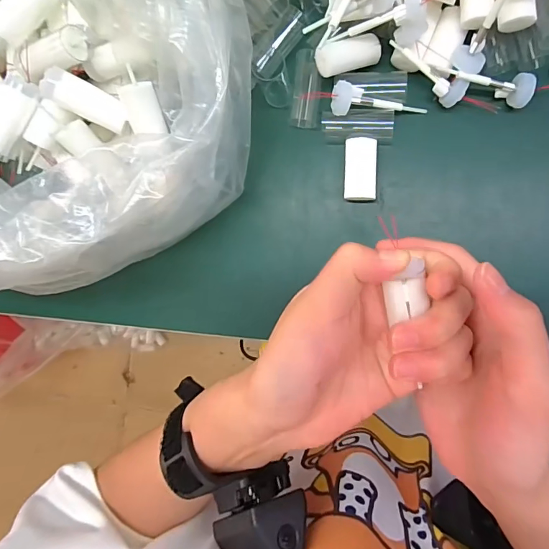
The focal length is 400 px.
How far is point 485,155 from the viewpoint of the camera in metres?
0.251

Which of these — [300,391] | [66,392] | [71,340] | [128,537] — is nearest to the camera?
[300,391]

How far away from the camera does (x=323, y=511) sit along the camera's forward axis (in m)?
0.261

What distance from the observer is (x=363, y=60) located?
0.833 feet

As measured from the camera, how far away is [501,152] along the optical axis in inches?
9.75

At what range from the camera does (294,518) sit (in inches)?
9.14

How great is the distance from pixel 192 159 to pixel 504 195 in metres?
0.200

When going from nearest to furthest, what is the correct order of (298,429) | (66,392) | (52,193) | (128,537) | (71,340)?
1. (298,429)
2. (52,193)
3. (128,537)
4. (71,340)
5. (66,392)

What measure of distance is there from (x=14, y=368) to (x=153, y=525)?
0.855 metres

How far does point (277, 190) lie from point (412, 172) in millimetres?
97

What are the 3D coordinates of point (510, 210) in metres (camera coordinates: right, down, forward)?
(0.156, -0.042, 0.249)

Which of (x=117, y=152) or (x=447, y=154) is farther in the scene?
(x=447, y=154)

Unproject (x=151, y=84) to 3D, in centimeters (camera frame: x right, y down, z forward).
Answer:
(-7.2, -11.4, 24.1)

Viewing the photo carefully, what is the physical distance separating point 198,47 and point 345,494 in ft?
0.930

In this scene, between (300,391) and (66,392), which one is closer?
(300,391)

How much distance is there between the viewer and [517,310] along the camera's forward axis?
0.152m

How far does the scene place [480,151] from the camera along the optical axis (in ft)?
0.824

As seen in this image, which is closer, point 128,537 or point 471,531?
point 471,531

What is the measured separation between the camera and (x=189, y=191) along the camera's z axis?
24.8 centimetres

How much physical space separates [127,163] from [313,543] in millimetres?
227

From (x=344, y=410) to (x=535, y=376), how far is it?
0.087m

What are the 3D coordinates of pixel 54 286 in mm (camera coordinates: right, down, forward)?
(-145, 6, 291)

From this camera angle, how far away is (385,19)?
8.90 inches
